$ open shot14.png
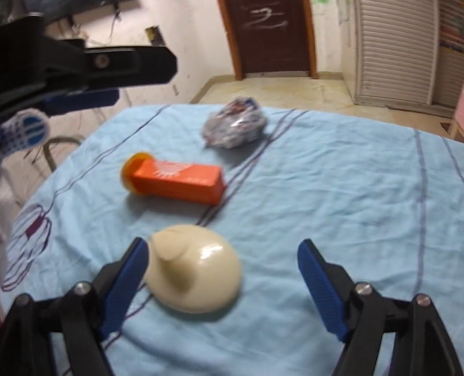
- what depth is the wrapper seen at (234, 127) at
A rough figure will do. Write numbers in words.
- Twenty-three centimetres.
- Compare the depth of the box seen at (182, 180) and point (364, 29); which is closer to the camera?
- The box seen at (182, 180).
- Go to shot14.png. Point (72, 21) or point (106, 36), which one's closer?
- Point (72, 21).
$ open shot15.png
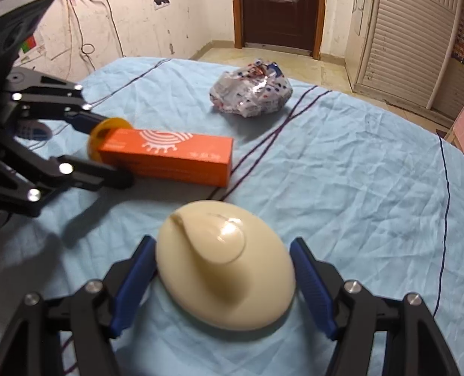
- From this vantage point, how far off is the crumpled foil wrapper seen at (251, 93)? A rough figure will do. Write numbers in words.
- Eighteen centimetres.
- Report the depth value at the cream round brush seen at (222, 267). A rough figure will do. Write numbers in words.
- Nine centimetres.
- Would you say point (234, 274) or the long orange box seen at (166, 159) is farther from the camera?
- The long orange box seen at (166, 159).
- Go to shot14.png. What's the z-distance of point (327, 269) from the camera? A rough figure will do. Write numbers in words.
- Nine centimetres.
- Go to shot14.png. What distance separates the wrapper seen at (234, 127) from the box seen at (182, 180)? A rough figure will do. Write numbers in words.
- Eight centimetres.
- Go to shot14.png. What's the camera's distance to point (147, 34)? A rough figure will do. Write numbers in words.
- One hundred thirty-five centimetres.
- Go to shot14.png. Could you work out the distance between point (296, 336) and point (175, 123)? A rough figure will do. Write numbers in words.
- Twenty-nine centimetres.
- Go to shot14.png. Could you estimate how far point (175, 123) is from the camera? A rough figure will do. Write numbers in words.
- Thirty-one centimetres.
